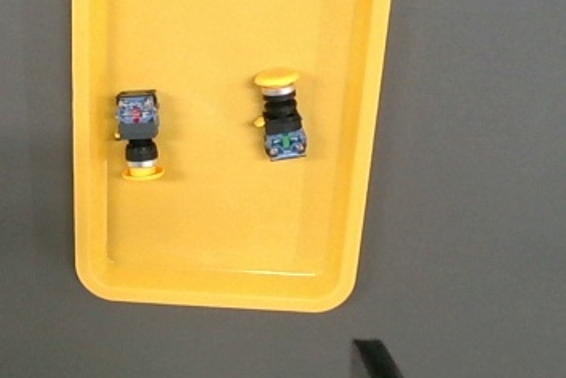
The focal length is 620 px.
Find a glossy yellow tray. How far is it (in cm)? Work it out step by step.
Pixel: (184, 20)
Endpoints: (74, 117), (373, 132)
Size in the image = √((373 − 74)² + (132 − 117)²) = 299 px
Actual size ≈ 26.2 cm
Depth = focal length × actual size / size in the image = 620 × 26.2 / 299 = 54.3 cm
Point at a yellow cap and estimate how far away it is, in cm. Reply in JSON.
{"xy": [274, 77], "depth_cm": 53.0}
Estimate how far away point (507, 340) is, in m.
0.620
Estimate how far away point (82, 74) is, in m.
0.534
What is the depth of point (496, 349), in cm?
62.3
